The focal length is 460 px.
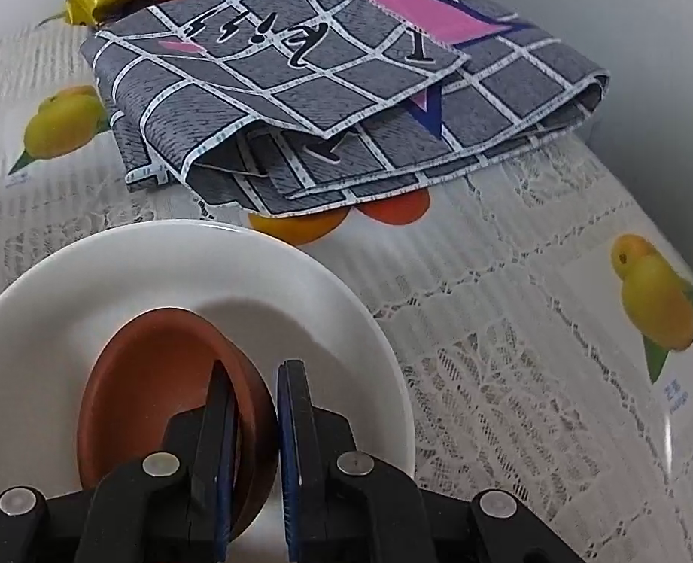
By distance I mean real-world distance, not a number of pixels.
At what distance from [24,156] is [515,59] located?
29.7 cm

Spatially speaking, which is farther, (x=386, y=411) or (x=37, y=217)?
(x=37, y=217)

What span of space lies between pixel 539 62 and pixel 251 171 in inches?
6.87

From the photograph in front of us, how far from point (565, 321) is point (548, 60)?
147 millimetres

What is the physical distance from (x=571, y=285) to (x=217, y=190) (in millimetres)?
156

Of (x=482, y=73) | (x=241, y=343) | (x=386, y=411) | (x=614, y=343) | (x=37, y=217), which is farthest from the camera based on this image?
(x=482, y=73)

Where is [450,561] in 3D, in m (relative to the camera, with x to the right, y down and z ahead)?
(0.020, 0.048, 0.068)

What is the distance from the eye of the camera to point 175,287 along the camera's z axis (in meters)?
0.132

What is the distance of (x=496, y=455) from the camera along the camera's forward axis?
15.1cm

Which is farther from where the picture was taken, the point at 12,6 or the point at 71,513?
the point at 12,6

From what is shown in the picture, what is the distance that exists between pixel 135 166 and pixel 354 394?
0.477ft

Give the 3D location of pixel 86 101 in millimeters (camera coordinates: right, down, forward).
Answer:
(-160, -113, 242)

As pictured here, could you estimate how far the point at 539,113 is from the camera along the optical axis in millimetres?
216

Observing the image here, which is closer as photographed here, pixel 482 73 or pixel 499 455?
pixel 499 455

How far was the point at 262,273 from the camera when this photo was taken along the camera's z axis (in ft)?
0.419

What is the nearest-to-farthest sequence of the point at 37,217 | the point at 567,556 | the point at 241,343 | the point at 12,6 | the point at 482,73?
the point at 567,556
the point at 241,343
the point at 37,217
the point at 482,73
the point at 12,6

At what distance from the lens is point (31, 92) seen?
260 millimetres

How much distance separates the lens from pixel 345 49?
0.786ft

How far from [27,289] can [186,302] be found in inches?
1.93

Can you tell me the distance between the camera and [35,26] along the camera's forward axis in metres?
0.330

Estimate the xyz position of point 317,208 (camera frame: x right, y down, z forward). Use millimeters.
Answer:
(-11, -29, 184)

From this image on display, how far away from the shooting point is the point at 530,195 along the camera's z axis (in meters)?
0.222

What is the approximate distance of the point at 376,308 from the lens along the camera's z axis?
7.20 inches
